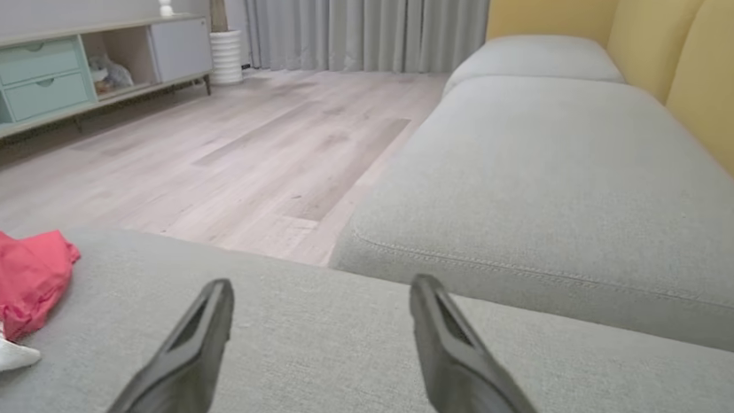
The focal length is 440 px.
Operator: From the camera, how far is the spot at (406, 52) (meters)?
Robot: Around 3.7 m.
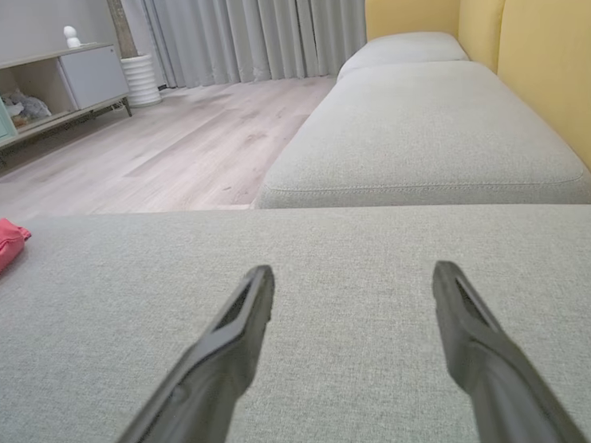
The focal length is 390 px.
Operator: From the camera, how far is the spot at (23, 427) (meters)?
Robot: Around 0.3 m.
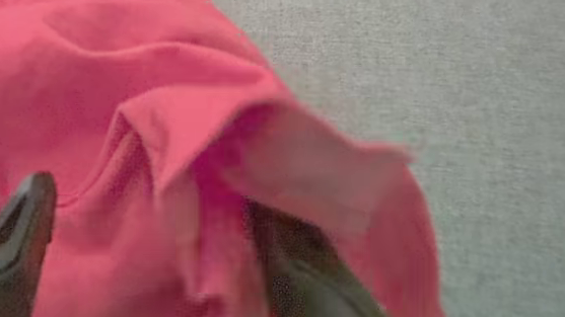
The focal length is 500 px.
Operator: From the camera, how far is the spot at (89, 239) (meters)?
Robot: Around 0.1 m.
